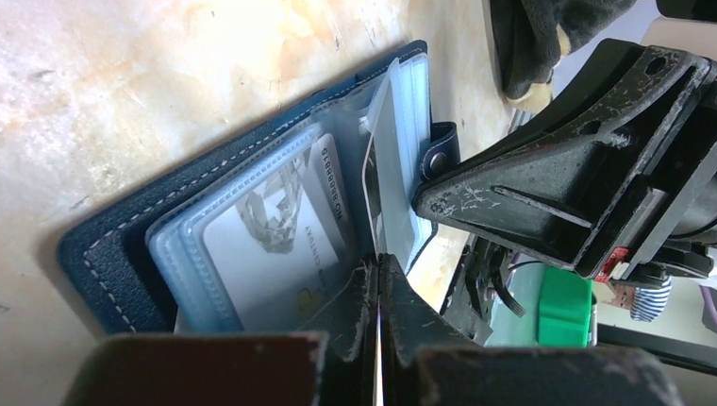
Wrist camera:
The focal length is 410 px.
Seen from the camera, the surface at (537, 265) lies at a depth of 0.632 meters.
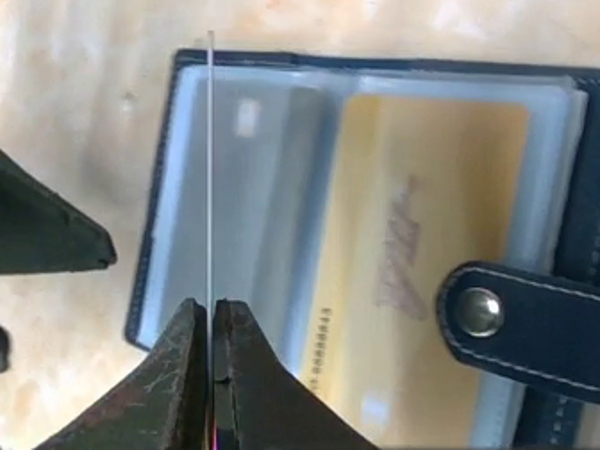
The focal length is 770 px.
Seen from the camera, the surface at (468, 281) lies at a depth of 0.161 meters.
